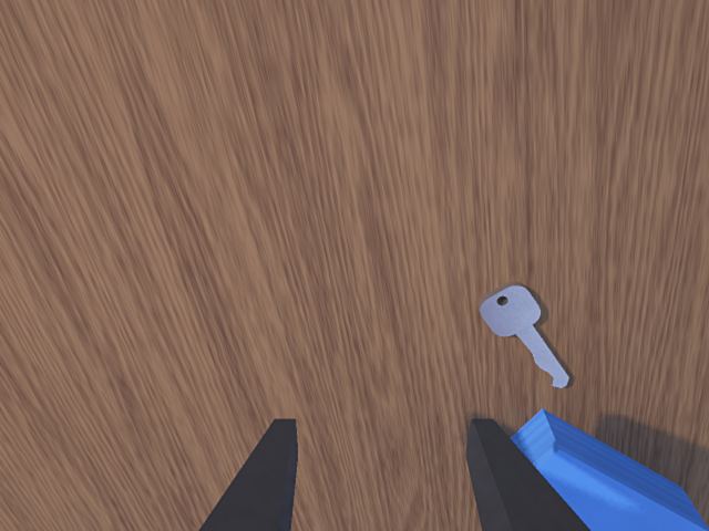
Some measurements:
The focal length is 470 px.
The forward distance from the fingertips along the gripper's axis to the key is 4.1 cm.
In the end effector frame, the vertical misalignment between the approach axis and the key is 1.2 cm up.
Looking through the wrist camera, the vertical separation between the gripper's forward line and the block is 4.6 cm down.
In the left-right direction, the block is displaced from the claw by 8.7 cm to the right.
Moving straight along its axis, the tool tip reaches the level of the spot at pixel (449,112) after 5.0 cm.
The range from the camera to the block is 18.2 cm.
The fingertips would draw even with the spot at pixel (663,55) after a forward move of 4.6 cm.
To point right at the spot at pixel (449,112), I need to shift 2.1 cm to the right and 8.6 cm up.
